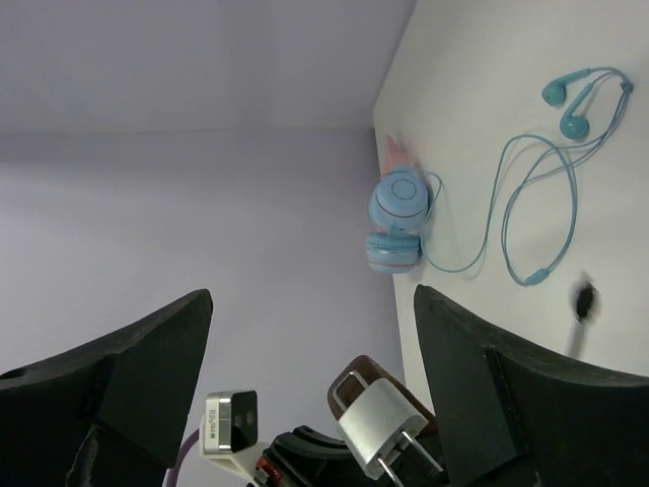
The point at (260, 124) is at a depth of 83.3 cm.
Comparing the point at (358, 321) with the point at (68, 429), the nearer to the camera is the point at (68, 429).
Of the point at (467, 328) and the point at (198, 141), the lower depth value goes to the point at (467, 328).
The point at (154, 162) sits 80.8 cm from the camera.
The distance between the lens and the point at (216, 155) is 82.8 cm.
Taking depth into account, the point at (216, 155) and the point at (467, 328) are 80.1 cm apart.
Going straight from the point at (260, 124) to the point at (154, 162) covers 22.8 cm.
